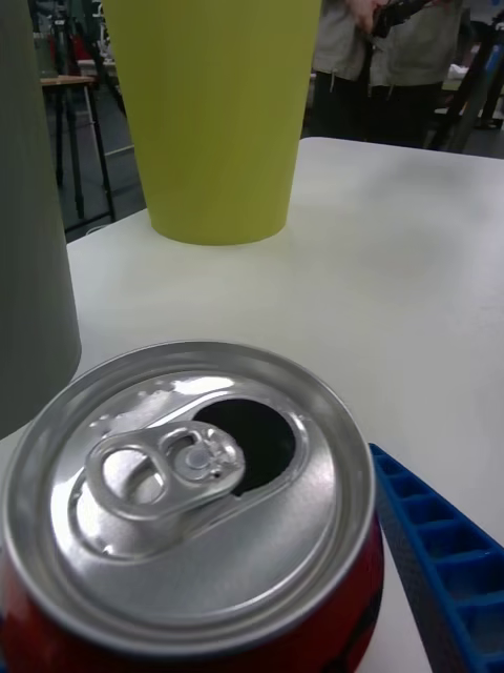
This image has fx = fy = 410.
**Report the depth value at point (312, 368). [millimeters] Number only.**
278

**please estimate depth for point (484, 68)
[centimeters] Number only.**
115.2

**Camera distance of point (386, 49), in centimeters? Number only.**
122.4

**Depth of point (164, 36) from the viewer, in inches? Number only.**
12.2

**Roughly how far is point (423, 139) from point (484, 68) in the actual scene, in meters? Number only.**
0.272

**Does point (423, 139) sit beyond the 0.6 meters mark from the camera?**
Yes

